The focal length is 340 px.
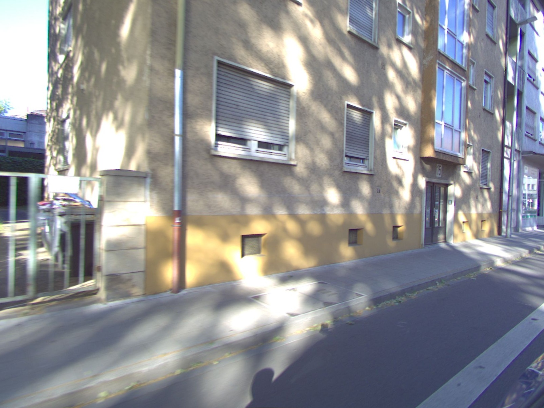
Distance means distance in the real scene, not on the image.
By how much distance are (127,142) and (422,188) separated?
814cm

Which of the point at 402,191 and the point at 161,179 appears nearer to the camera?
the point at 161,179

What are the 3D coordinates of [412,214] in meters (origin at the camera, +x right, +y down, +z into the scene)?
(3.94, 0.29, 9.55)

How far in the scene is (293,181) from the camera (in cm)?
644

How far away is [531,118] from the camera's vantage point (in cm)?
1820

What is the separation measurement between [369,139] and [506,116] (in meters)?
13.5

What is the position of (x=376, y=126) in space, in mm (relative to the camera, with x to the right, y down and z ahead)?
(2559, -1810, 8272)

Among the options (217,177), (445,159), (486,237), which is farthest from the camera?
(486,237)

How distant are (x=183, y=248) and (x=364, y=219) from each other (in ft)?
15.2

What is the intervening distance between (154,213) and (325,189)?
3656 mm

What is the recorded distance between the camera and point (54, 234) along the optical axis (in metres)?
4.03

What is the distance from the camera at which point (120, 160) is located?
5.52m

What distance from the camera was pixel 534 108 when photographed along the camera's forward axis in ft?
60.8

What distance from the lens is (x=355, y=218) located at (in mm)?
7803

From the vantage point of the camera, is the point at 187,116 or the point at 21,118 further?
the point at 21,118

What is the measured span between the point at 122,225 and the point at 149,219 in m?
0.35

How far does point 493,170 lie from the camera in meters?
13.9

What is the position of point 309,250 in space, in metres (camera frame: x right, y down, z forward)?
(0.75, 0.90, 6.79)

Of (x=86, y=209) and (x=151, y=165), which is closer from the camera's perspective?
(x=86, y=209)

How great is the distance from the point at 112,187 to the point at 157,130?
991 mm

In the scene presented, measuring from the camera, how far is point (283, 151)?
6.41 metres

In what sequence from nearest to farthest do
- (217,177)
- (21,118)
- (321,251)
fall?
(217,177), (321,251), (21,118)

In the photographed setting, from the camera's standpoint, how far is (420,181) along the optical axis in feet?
32.2
